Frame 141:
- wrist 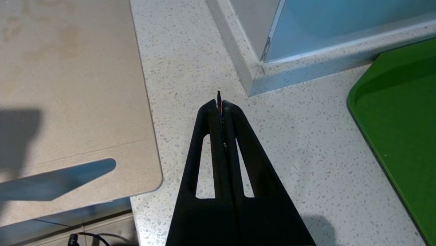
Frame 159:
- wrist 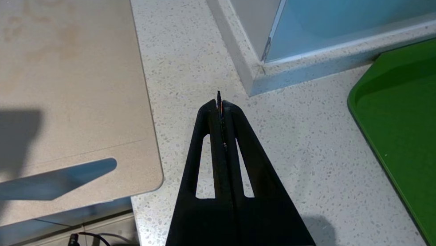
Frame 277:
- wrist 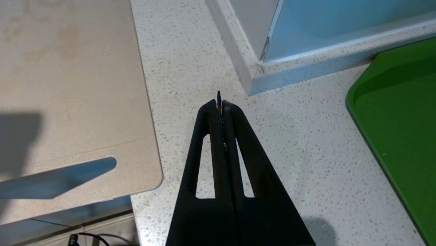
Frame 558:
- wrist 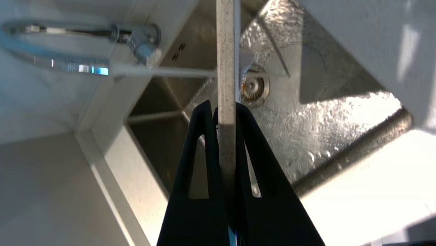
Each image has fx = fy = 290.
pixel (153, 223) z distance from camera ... 78 cm.
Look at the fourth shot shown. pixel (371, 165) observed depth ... 40 cm.
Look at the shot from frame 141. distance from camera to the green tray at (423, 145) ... 35 cm.
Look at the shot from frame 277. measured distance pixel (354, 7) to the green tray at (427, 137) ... 18 cm.
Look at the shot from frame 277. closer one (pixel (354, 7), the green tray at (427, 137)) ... Pixel (354, 7).
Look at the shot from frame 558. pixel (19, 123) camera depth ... 67 cm.
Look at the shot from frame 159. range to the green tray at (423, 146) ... 35 cm.
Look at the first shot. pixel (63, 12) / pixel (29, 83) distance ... 13 cm.
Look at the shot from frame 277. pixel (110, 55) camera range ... 38 cm.
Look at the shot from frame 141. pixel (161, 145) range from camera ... 33 cm.
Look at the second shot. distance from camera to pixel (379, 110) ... 37 cm.
